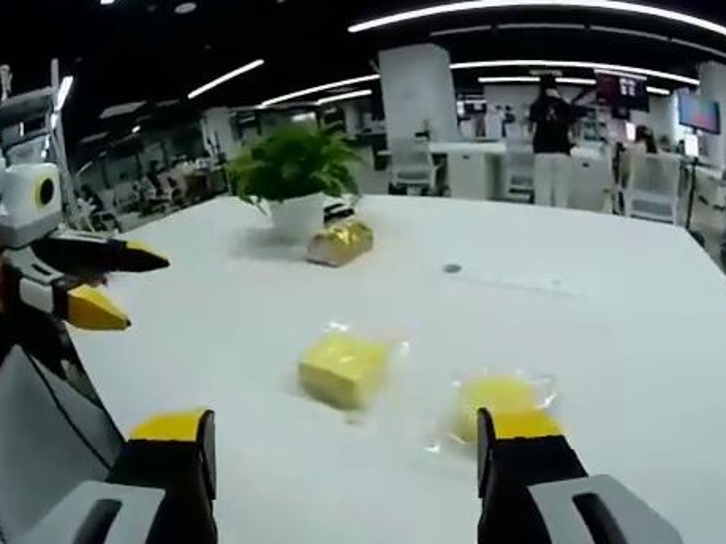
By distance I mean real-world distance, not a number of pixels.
The segment joining pixel (x=445, y=426) and pixel (x=196, y=139) has a length of 6.19 meters.
The direct distance between pixel (x=416, y=459) and pixel (x=212, y=95) works out to 6.22 meters.
The estimated depth of pixel (x=196, y=139) from the camera is 5.09 meters.
Checking pixel (x=212, y=95) against pixel (x=416, y=459), the farther from the camera turns out to be pixel (x=212, y=95).
The z-distance from the camera to pixel (x=614, y=136) is 2.40 meters.
